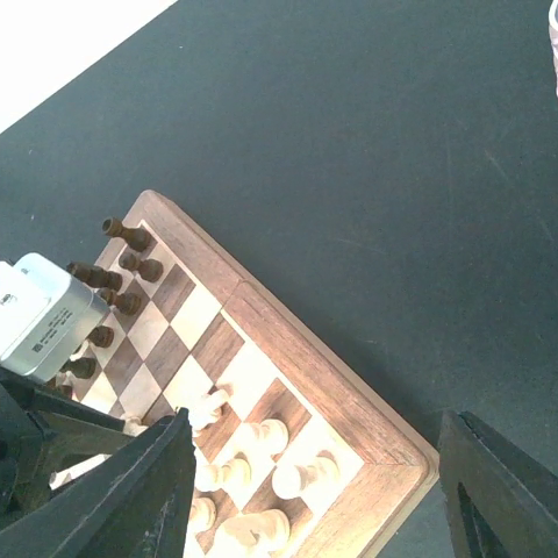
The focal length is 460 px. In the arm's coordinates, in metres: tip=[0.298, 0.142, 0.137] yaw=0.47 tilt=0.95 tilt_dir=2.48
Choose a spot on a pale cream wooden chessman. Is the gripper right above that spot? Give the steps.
Pale cream wooden chessman: at (291, 479)
Where the gripper would land: (466, 449)
Gap right in the image ≈ -0.056 m
Gap up in the image ≈ -0.012 m
Image right, in the arm's axes = (cos(yaw), sin(yaw)) = (cos(0.47), sin(0.47)) = (0.892, 0.453)
Image up, in the arm's axes = (-sin(yaw), cos(yaw)) = (-0.453, 0.892)
Move = gap right * image right + gap up * image up = -0.056 * (0.892, 0.453) + (-0.012) * (-0.453, 0.892) = (-0.045, -0.036) m
Goal = tip + move = (0.298, 0.142) + (-0.045, -0.036) = (0.253, 0.106) m
Distance to move = sqrt((-0.045)^2 + (-0.036)^2) = 0.058 m
Lined up (within 0.02 m)? 0.058 >= 0.02, so no
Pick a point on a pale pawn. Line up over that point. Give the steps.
Pale pawn: at (255, 534)
Where the gripper would land: (466, 449)
Gap right in the image ≈ -0.080 m
Gap up in the image ≈ -0.033 m
Image right, in the arm's axes = (cos(yaw), sin(yaw)) = (cos(0.47), sin(0.47)) = (0.892, 0.453)
Image up, in the arm's axes = (-sin(yaw), cos(yaw)) = (-0.453, 0.892)
Move = gap right * image right + gap up * image up = -0.080 * (0.892, 0.453) + (-0.033) * (-0.453, 0.892) = (-0.056, -0.066) m
Goal = tip + move = (0.298, 0.142) + (-0.056, -0.066) = (0.242, 0.076) m
Distance to move = sqrt((-0.056)^2 + (-0.066)^2) = 0.087 m
Lined up before moving (within 0.02 m)? 0.087 >= 0.02, so no
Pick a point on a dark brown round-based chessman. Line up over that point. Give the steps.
Dark brown round-based chessman: at (138, 238)
Where the gripper would land: (466, 449)
Gap right in the image ≈ -0.202 m
Gap up in the image ≈ 0.142 m
Image right, in the arm's axes = (cos(yaw), sin(yaw)) = (cos(0.47), sin(0.47)) = (0.892, 0.453)
Image up, in the arm's axes = (-sin(yaw), cos(yaw)) = (-0.453, 0.892)
Move = gap right * image right + gap up * image up = -0.202 * (0.892, 0.453) + 0.142 * (-0.453, 0.892) = (-0.245, 0.035) m
Goal = tip + move = (0.298, 0.142) + (-0.245, 0.035) = (0.053, 0.177) m
Distance to move = sqrt((-0.245)^2 + 0.035^2) = 0.247 m
Lined up before moving (within 0.02 m)? 0.247 >= 0.02, so no
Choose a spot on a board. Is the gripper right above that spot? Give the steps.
Board: at (208, 330)
Where the gripper would land: (466, 449)
Gap right in the image ≈ -0.134 m
Gap up in the image ≈ 0.067 m
Image right, in the arm's axes = (cos(yaw), sin(yaw)) = (cos(0.47), sin(0.47)) = (0.892, 0.453)
Image up, in the arm's axes = (-sin(yaw), cos(yaw)) = (-0.453, 0.892)
Move = gap right * image right + gap up * image up = -0.134 * (0.892, 0.453) + 0.067 * (-0.453, 0.892) = (-0.150, -0.001) m
Goal = tip + move = (0.298, 0.142) + (-0.150, -0.001) = (0.148, 0.141) m
Distance to move = sqrt((-0.150)^2 + (-0.001)^2) = 0.150 m
Lined up (within 0.02 m)? 0.150 >= 0.02, so no
